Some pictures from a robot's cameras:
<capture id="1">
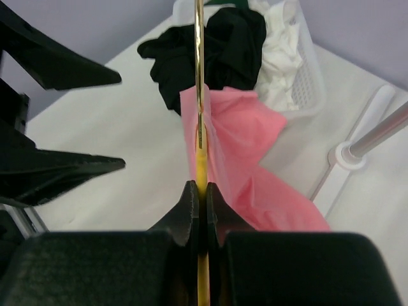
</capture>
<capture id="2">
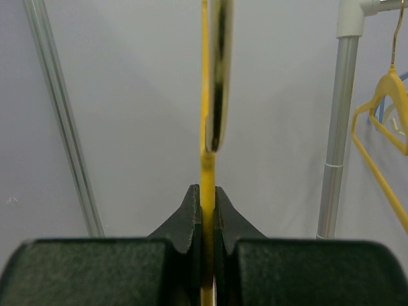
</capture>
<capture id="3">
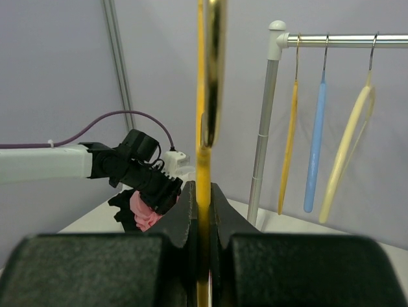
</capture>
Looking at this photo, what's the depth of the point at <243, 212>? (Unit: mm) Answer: 853 mm
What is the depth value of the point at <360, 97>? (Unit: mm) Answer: 358 mm
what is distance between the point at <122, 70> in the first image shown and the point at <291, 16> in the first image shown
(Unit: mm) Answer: 402 mm
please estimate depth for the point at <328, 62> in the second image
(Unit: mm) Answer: 480 mm
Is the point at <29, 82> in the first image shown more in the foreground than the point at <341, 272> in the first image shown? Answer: no
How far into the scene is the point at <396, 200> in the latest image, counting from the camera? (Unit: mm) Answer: 638 mm
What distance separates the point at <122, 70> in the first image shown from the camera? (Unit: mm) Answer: 617 mm
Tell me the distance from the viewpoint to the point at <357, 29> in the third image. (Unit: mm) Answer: 541 mm
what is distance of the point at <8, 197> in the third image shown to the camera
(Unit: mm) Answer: 726 mm
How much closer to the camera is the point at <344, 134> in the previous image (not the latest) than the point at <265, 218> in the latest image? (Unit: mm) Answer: 494 mm
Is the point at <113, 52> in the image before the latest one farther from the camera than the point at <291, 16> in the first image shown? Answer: yes
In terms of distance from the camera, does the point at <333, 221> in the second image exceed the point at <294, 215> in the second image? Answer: no
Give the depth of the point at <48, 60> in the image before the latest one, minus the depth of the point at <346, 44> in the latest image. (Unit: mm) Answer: 278 mm
